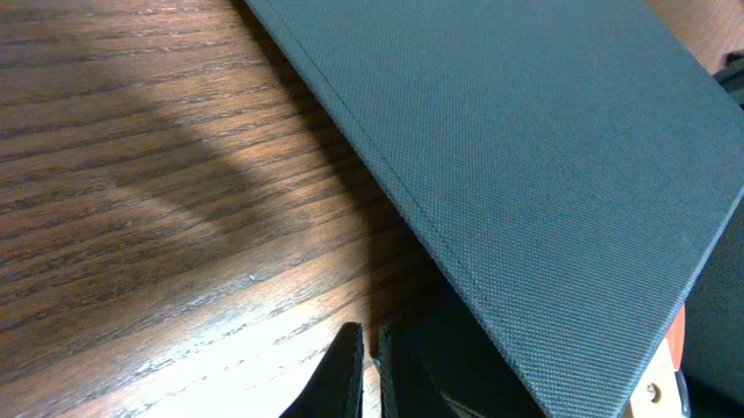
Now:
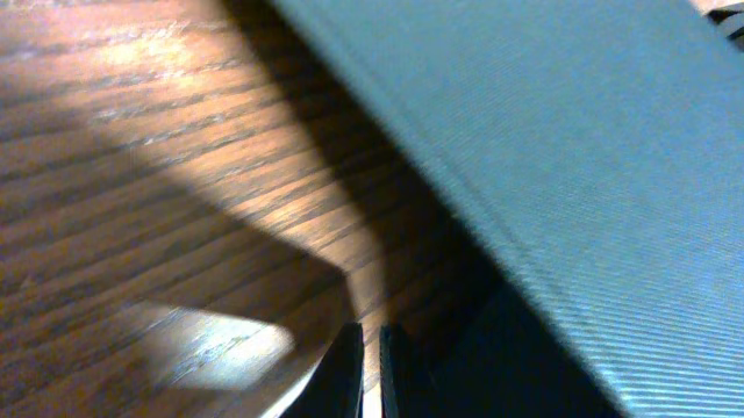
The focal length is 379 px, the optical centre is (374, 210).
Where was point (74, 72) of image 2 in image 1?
[163, 94]
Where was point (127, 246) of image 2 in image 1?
[187, 208]
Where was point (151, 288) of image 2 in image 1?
[200, 237]
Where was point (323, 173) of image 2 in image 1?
[324, 169]
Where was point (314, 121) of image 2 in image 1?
[318, 131]
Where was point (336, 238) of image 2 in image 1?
[333, 218]
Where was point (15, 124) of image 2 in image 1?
[129, 126]
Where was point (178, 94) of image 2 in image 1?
[225, 108]
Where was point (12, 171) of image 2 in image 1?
[125, 154]
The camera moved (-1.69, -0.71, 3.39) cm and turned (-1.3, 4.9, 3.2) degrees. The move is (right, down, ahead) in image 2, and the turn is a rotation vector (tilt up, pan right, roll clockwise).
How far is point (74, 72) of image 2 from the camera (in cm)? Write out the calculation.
Same point in image 1: (163, 94)
Lens distortion: small
Corrected for the turn = (163, 94) rotated by (1.3, -4.9, -3.2) degrees = (110, 92)
Shift in x = 110 − 74 = 36 px
Pixels from centre = 110 − 374 = -264 px
Depth = (focal length × move right − pixels from centre × move ahead) / shift = (379 × (-1.69) − (-264) × 3.39) / 36 = (-640.51 − (-894.96)) / 36 = 254.45 / 36 = 7.1 cm
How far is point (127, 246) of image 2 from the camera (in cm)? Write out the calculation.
Same point in image 1: (187, 208)
Lens distortion: small
Corrected for the turn = (187, 208) rotated by (1.3, -4.9, -3.2) degrees = (145, 211)
Shift in y = 211 − 246 = -35 px
Pixels from centre = 211 − 210 = 1 px
Depth = (focal length × move down − pixels from centre × move ahead) / shift = (379 × (-0.71) − 1 × 3.39) / (-35) = (-269.09 − 3.39) / (-35) = -272.48 / (-35) = 7.8 cm
